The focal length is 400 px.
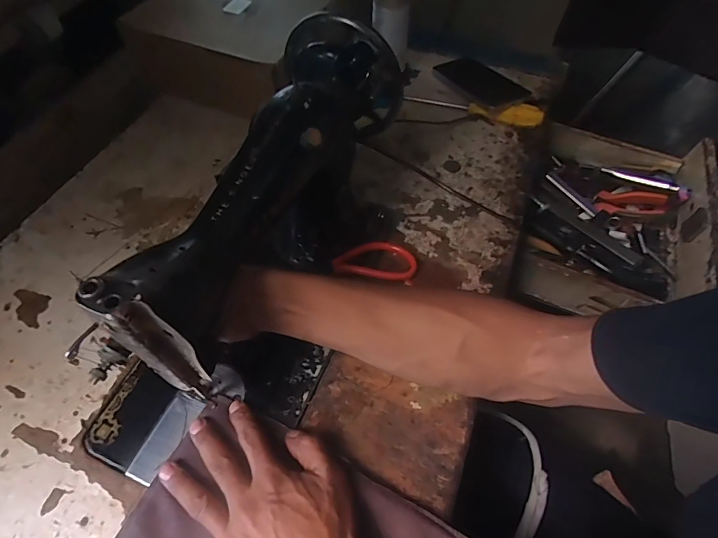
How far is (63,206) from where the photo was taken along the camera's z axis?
515mm

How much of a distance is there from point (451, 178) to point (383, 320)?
0.297 m

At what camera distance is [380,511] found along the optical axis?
327 mm

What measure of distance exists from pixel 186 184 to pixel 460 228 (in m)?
0.368

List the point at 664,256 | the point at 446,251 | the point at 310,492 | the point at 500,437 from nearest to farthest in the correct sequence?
the point at 310,492, the point at 446,251, the point at 500,437, the point at 664,256

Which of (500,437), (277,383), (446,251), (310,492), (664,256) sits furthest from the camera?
(664,256)

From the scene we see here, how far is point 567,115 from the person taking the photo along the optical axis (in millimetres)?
1358

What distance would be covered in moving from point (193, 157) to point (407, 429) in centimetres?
45.8

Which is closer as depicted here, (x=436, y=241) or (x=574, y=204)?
(x=436, y=241)

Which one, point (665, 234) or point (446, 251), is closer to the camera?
point (446, 251)

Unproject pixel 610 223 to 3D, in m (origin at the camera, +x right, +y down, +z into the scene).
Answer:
(0.403, -0.073, 0.646)

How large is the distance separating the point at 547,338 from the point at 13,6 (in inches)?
28.62

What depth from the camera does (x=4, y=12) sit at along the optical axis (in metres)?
0.504

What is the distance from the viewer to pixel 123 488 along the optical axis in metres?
0.347

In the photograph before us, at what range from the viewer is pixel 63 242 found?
0.487 meters

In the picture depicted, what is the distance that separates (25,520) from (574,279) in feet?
2.124

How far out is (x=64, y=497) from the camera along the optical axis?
343 mm

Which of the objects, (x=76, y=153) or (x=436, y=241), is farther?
(x=76, y=153)

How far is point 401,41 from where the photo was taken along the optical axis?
0.635 meters

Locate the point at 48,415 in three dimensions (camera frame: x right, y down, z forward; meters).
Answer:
(-0.293, 0.138, 0.379)

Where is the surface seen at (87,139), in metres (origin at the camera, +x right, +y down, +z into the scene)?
(-0.429, -0.205, 0.637)

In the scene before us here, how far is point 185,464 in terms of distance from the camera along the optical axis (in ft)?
1.141

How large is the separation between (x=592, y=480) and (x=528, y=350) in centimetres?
33.9
